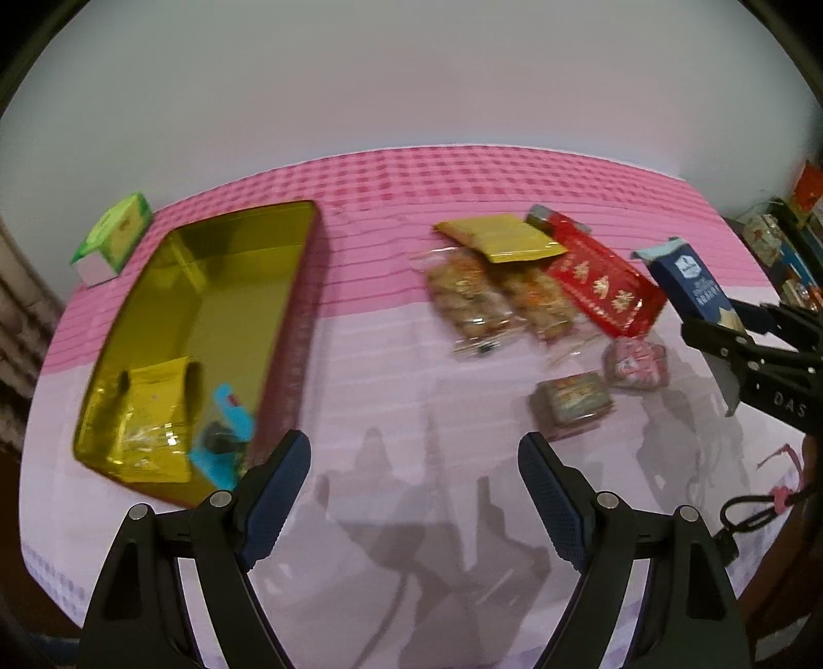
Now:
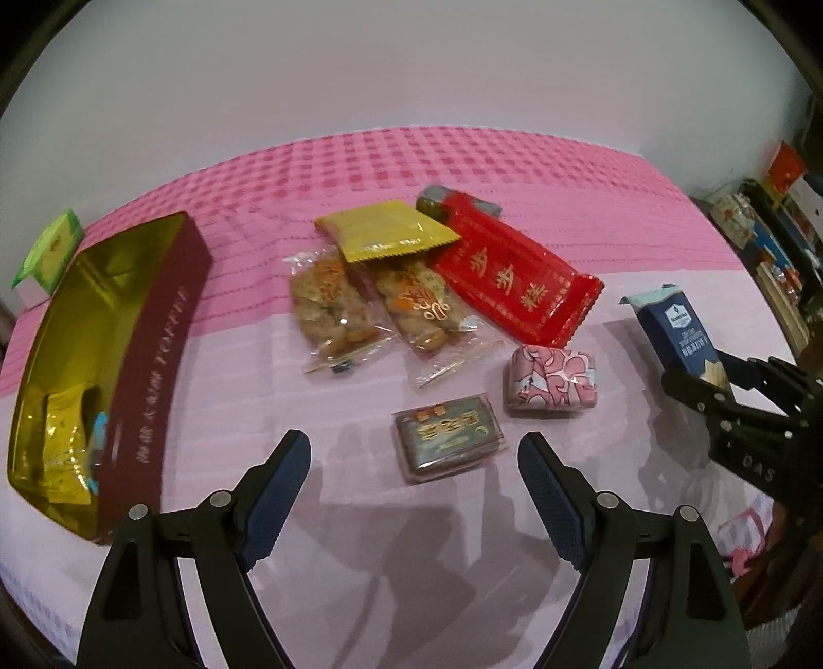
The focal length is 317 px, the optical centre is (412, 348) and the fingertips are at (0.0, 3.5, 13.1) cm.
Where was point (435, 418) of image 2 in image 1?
[568, 386]
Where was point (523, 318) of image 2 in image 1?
[615, 318]
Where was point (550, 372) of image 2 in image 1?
[640, 357]
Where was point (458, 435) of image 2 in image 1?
[586, 399]
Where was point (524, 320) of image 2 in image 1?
[616, 319]
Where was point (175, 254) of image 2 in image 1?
[311, 237]
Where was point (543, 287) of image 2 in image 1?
[630, 294]
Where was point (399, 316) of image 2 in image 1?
[528, 310]
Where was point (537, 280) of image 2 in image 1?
[624, 288]
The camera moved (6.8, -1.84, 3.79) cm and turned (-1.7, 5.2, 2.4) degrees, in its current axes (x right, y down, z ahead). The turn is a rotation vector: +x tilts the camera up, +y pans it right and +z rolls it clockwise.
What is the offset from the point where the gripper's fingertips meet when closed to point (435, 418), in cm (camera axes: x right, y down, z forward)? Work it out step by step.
Same point in image 1: (568, 386)
Lens distortion: too large to triangulate
Depth ~ 14.1 cm
Right of the camera = (x - centre x) * depth / focal length = (435 - 412) * 14.1 / 317 = 1.0 cm
Down from the camera = (y - centre y) * depth / focal length = (418 - 348) * 14.1 / 317 = 3.1 cm
From the fingertips = (right, down, depth) - fingertips = (1.0, 3.1, 14.1) - (0.0, 3.5, 13.1) = (1.0, -0.4, 1.0) cm
Would the fingertips close on that exact spot? maybe
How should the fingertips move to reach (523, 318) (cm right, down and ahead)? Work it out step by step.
Same point in image 1: (615, 318)
Lens distortion: too large to triangulate
Depth ~ 18.0 cm
Right of the camera ~ 6.6 cm
Down from the camera ~ -1.7 cm
From the fingertips = (right, down, depth) - fingertips = (6.6, -1.7, 18.0) - (0.0, 3.5, 13.1) = (6.6, -5.2, 4.9) cm
Would the fingertips close on that exact spot? no
